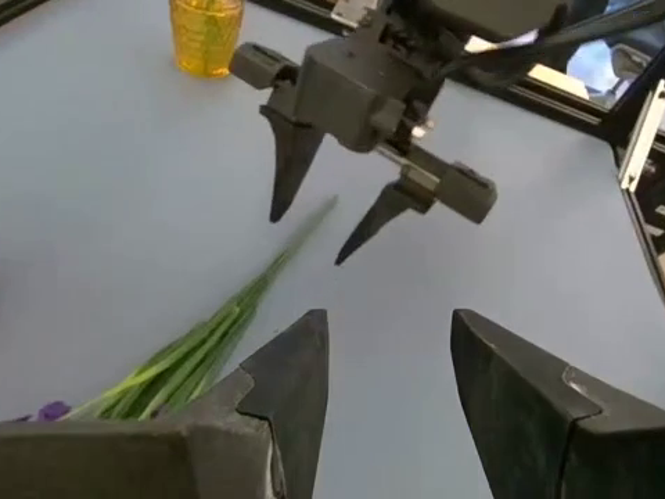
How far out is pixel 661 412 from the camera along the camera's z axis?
5.8 cm

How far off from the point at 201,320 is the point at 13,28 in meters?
0.38

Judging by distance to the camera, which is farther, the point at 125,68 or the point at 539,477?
the point at 125,68

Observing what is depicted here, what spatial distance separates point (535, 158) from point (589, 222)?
0.11m

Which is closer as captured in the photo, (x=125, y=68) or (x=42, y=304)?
(x=42, y=304)

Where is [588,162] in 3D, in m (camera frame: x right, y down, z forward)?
(0.352, -0.119, 0.601)

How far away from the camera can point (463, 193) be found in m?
0.25

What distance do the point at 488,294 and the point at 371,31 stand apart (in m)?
0.25

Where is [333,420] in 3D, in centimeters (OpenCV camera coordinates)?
(0.1, 11.2, 29.1)

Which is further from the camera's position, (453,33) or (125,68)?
(125,68)

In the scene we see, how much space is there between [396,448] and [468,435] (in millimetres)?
56

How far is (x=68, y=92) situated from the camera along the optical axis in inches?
16.42

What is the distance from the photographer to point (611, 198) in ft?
1.84

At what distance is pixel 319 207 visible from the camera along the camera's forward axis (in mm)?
410

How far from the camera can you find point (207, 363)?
29.3 centimetres

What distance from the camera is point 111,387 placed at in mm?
270

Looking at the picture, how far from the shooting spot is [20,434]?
36mm
